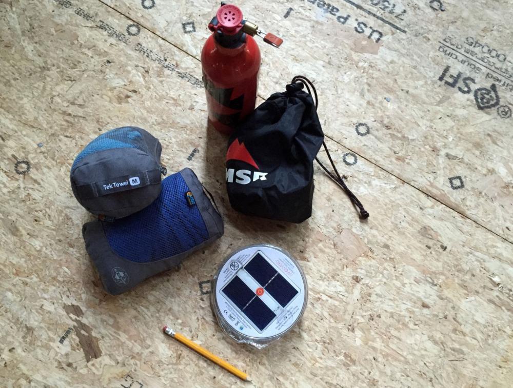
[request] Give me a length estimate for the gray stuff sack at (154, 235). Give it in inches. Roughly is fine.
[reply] 7
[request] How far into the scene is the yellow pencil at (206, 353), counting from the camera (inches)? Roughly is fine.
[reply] 32
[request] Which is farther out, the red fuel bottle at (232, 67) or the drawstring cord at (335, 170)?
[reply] drawstring cord
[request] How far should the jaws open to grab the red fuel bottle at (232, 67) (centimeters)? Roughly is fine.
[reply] 7
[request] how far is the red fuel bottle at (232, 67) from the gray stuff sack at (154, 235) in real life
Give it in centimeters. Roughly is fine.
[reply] 24
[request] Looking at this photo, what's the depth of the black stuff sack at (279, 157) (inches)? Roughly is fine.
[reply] 32
